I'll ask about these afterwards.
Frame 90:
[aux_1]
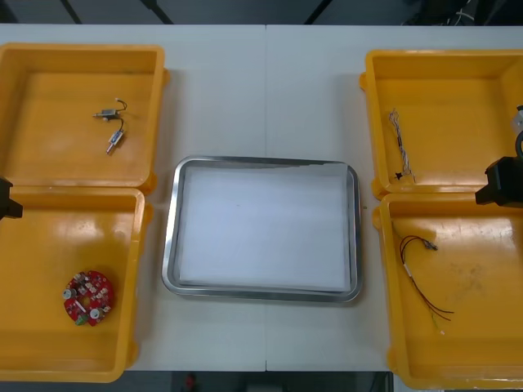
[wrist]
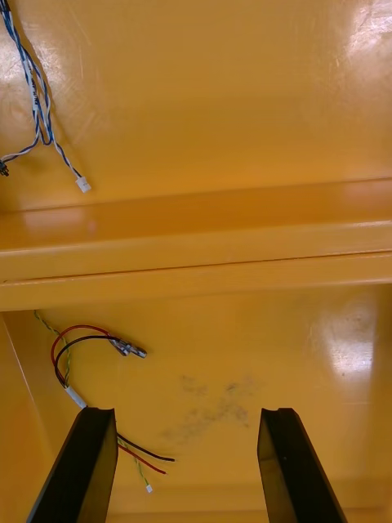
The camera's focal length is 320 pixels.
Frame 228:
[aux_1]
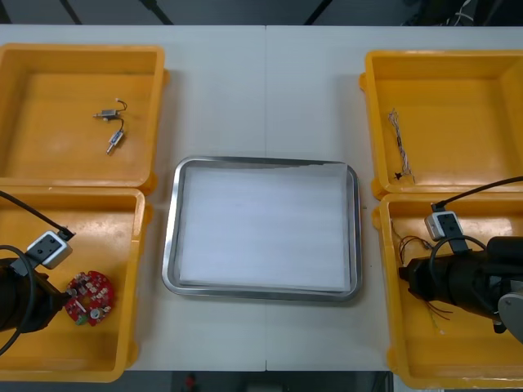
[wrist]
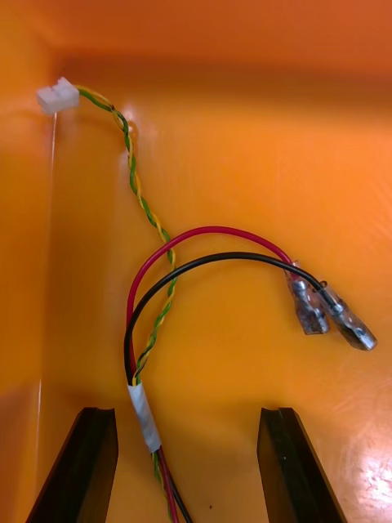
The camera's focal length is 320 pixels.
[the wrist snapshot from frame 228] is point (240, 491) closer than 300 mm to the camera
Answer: yes
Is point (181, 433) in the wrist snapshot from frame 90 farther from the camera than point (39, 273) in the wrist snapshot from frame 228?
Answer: yes
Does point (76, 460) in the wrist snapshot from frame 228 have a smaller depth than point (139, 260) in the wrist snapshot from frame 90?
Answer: yes
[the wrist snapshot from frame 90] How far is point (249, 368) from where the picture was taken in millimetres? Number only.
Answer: 242
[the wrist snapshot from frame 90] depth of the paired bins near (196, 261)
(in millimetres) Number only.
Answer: 142
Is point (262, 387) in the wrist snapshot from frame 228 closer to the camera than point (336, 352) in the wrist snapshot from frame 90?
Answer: yes
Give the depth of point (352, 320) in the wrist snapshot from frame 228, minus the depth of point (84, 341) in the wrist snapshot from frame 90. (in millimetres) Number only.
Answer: -150
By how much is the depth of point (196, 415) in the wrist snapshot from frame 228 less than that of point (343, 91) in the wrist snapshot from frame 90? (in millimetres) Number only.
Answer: 66
